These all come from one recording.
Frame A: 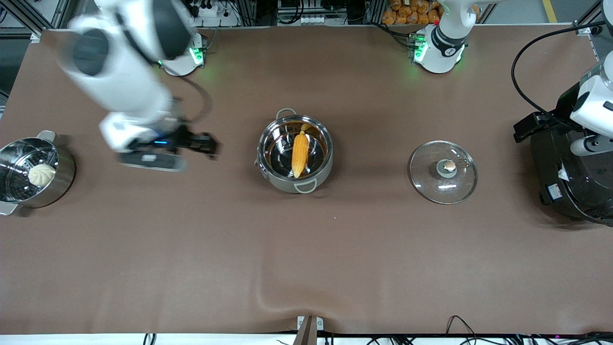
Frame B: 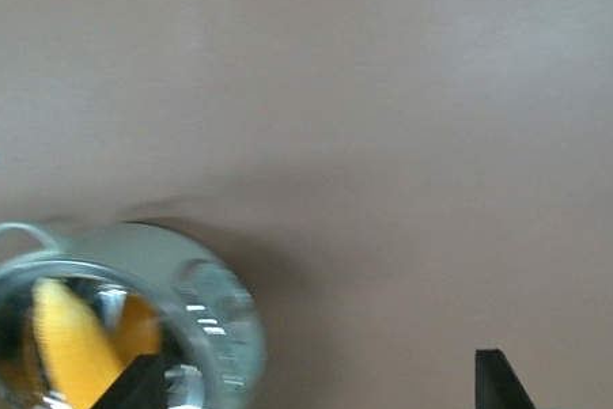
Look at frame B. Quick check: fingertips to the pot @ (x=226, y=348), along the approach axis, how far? The forward offset of the pot @ (x=226, y=348) from the gripper's fingertips along the gripper's axis is 25.6 centimeters.
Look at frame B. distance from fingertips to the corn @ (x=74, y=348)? The gap between the jaw tips and the corn @ (x=74, y=348) is about 34.3 centimeters.
